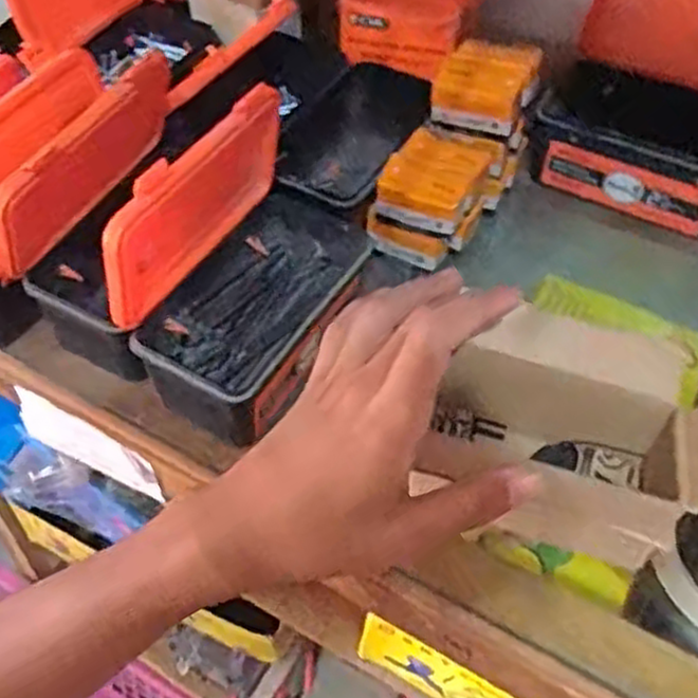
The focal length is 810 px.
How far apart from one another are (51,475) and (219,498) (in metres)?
0.295

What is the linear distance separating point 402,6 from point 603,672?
0.432m

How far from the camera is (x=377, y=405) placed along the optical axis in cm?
33.3

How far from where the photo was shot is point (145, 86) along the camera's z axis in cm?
45.0

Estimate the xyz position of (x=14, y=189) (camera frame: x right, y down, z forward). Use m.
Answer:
(-0.169, -0.080, 0.387)

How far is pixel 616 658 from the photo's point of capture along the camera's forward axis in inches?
15.72

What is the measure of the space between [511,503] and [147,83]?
30.0 cm

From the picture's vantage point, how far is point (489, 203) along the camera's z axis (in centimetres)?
56.6

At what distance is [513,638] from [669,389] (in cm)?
14.2

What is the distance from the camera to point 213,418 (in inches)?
17.88

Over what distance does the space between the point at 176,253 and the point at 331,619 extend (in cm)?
38.4

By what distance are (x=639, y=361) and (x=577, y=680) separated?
0.154 m

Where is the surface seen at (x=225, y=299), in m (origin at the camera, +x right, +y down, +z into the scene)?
(-0.074, -0.029, 0.472)

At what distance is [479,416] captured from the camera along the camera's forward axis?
0.463 metres

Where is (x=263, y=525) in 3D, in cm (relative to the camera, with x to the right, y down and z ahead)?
(-3.7, 7.4, 33.7)

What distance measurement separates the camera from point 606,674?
0.397m

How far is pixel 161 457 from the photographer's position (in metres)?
0.460

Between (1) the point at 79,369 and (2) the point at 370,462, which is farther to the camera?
(1) the point at 79,369

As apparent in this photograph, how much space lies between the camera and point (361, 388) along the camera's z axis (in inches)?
13.50
